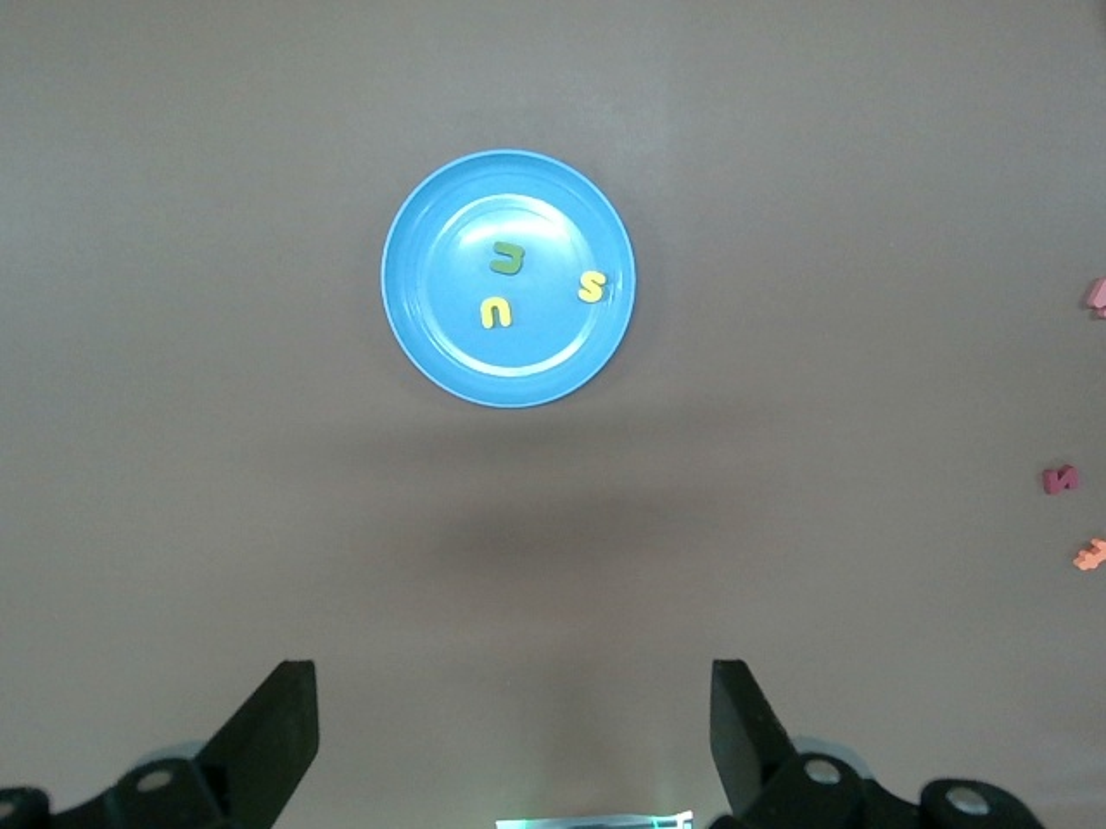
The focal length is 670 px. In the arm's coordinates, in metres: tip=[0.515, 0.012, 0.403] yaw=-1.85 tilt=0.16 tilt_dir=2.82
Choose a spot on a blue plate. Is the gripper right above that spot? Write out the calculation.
Blue plate: pixel (508, 280)
Spot straight below the gripper: (548, 378)
Offset right in the image ≈ -0.030 m
Offset up in the image ≈ 0.079 m
Image right, in the arm's axes = (cos(yaw), sin(yaw)) = (cos(-1.85), sin(-1.85)) = (-0.276, -0.961)
Image up, in the arm's axes = (-sin(yaw), cos(yaw)) = (0.961, -0.276)
Move = offset right × image right + offset up × image up = -0.030 × (-0.276, -0.961) + 0.079 × (0.961, -0.276) = (0.084, 0.007) m
Target = tip + move = (0.515, 0.012) + (0.084, 0.007) = (0.599, 0.019) m
Distance to move = √(0.084² + 0.007²) = 0.084 m
Lined up (within 0.02 m)? 0.084 ≥ 0.02, so no
